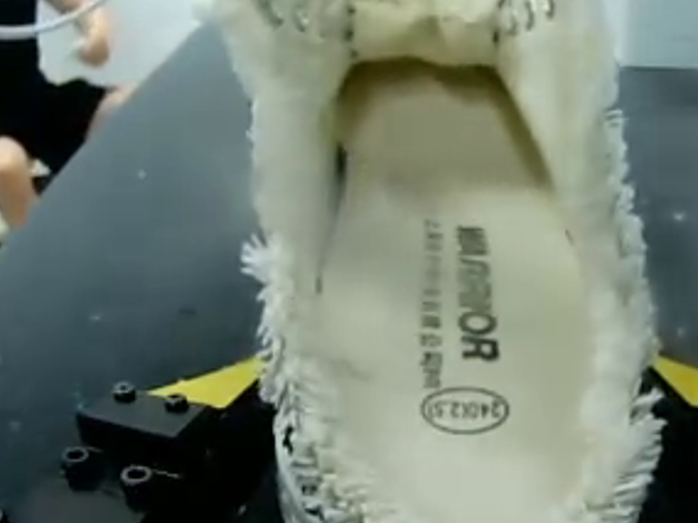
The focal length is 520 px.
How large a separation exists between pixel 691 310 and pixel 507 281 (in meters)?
0.068

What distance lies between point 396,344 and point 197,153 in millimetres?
182

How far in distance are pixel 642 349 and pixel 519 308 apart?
0.038 metres

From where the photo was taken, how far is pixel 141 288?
17.6 centimetres

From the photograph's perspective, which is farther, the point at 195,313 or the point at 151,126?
the point at 151,126

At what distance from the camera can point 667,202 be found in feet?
0.595

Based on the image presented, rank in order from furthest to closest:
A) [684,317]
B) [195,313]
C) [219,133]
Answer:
1. [219,133]
2. [195,313]
3. [684,317]

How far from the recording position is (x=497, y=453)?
9.3 centimetres

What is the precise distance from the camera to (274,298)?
0.344 feet

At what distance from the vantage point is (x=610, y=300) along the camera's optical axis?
87 mm

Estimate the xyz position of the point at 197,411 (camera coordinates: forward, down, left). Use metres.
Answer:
(0.086, 0.026, 0.027)

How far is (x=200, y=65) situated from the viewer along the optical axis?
0.392 meters

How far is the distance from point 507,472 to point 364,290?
55 millimetres

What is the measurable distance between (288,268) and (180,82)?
30.7 cm

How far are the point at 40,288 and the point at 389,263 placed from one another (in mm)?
144

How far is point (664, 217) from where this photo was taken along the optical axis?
6.87 inches

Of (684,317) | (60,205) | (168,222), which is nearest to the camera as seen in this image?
(684,317)

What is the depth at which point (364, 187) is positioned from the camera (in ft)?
0.473

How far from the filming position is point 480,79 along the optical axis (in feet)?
0.480

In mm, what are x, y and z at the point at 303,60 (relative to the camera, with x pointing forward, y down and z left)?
(125, -50, 13)

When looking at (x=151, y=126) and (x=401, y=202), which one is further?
(x=151, y=126)

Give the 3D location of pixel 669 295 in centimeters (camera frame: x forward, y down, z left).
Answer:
(14.3, 1.4, -10.0)

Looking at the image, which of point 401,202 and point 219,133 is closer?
point 401,202
